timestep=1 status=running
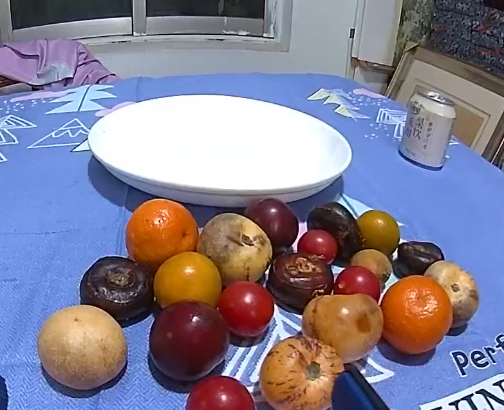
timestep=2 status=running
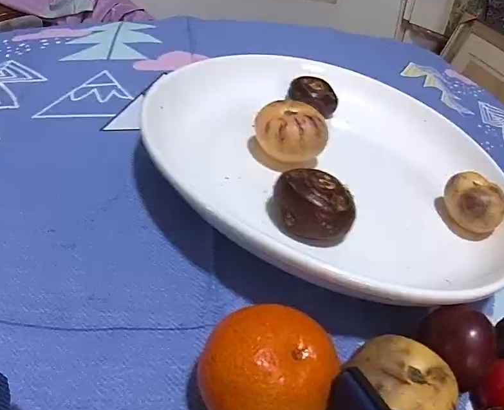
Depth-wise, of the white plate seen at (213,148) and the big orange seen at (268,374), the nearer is the big orange.
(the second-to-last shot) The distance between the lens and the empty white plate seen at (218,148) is 42.2cm.
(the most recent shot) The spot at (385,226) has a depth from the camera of 22.1cm.
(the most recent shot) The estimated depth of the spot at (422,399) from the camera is 10.9cm.
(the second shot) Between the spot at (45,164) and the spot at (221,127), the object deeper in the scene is the spot at (221,127).
